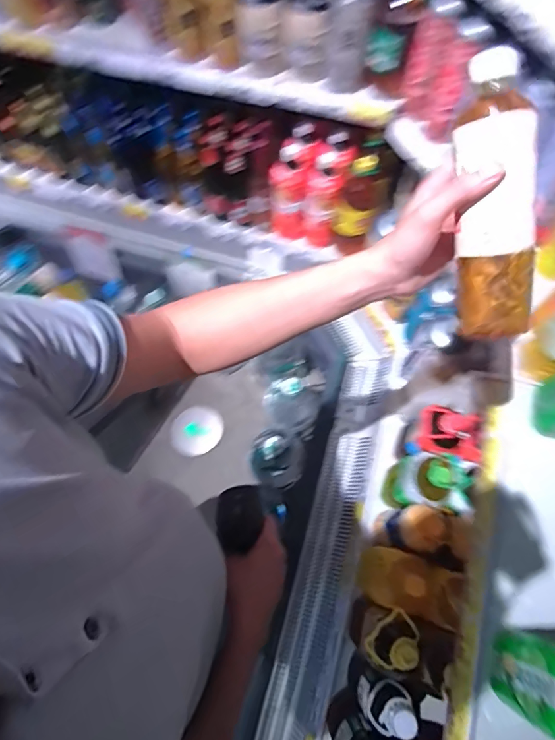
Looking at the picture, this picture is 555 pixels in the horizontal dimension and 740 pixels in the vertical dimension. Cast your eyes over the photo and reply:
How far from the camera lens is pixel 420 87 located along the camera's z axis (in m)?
0.94

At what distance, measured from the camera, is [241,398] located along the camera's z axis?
1657 mm

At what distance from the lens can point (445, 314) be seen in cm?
102.5

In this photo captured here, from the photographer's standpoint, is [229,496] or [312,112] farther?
[312,112]

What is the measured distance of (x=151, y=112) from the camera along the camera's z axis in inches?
49.77

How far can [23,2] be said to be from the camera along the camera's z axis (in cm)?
108.2

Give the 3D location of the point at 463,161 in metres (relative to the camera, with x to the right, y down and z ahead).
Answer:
(0.151, -0.169, 0.344)

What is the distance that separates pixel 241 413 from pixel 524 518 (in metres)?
1.12

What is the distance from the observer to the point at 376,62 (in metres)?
0.94

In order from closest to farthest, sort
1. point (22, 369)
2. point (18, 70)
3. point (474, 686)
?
1. point (22, 369)
2. point (474, 686)
3. point (18, 70)

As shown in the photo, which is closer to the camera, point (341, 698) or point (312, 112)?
point (341, 698)

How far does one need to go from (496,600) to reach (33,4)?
64.86 inches

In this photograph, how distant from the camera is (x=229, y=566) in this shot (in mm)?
504

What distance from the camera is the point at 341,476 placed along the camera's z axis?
1226 mm

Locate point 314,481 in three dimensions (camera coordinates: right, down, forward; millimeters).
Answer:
(110, 332, 1268)

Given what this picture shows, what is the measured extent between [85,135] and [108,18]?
29.9 centimetres

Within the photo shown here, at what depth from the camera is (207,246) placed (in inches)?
55.26

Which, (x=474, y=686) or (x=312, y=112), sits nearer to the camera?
(x=474, y=686)

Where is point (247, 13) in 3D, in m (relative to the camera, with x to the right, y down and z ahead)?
(-0.067, -0.792, 0.942)

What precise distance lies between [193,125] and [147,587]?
1257 millimetres

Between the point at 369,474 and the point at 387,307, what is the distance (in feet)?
1.60

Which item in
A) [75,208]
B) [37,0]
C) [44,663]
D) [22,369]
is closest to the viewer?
[44,663]

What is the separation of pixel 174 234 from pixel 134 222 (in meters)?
0.16
